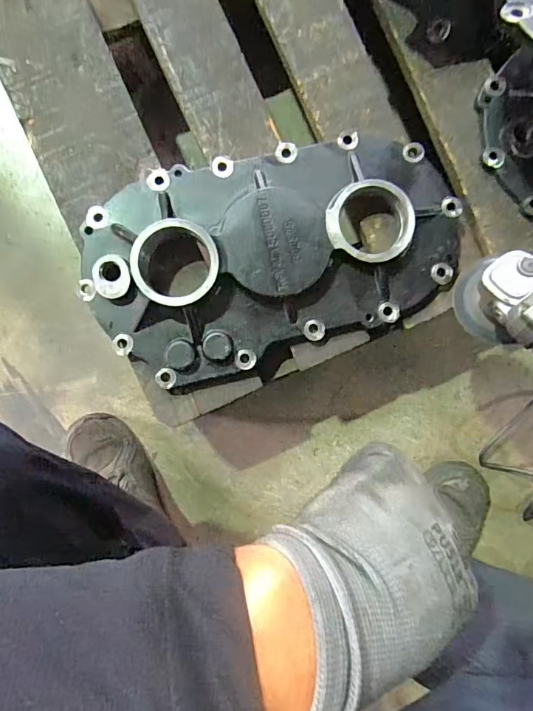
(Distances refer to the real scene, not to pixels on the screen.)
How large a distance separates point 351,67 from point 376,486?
1.586ft

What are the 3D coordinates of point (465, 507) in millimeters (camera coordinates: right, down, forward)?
(269, 205, 613)

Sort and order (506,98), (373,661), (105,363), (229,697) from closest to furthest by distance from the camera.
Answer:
1. (229,697)
2. (373,661)
3. (506,98)
4. (105,363)

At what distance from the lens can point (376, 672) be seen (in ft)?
0.557

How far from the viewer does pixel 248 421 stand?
2.149ft

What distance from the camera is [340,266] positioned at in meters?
0.495

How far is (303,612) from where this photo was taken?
161 millimetres

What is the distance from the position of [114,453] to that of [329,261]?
1.210 feet

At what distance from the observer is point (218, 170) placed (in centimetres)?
49.8

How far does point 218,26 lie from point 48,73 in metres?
0.194

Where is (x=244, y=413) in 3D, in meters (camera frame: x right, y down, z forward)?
(-0.031, 0.083, 0.654)

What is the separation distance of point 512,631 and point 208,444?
0.408m

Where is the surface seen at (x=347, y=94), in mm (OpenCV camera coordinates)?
(91, -294, 507)

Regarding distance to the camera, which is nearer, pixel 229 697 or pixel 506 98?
pixel 229 697

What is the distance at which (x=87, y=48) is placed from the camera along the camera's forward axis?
1.633ft

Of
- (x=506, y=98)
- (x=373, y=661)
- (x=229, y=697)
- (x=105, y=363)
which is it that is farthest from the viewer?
(x=105, y=363)

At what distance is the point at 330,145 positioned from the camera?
0.501 m

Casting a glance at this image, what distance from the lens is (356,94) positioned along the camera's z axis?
50.6 centimetres

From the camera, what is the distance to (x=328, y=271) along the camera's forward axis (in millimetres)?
496

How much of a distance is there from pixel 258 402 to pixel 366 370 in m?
0.161

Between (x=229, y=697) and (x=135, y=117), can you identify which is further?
(x=135, y=117)

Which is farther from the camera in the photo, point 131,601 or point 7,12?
point 7,12

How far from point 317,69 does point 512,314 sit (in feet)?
1.131
